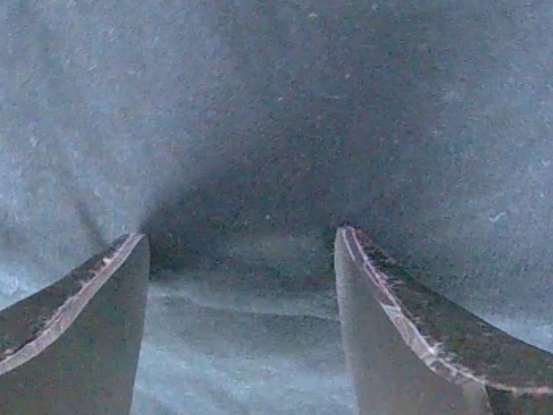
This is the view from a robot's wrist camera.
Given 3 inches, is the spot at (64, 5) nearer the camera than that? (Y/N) N.
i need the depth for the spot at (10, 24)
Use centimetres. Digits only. 12.8
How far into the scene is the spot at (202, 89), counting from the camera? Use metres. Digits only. 0.128
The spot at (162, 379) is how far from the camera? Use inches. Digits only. 7.7
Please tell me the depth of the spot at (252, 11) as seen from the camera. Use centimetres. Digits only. 11.6
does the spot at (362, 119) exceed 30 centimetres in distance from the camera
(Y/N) N.
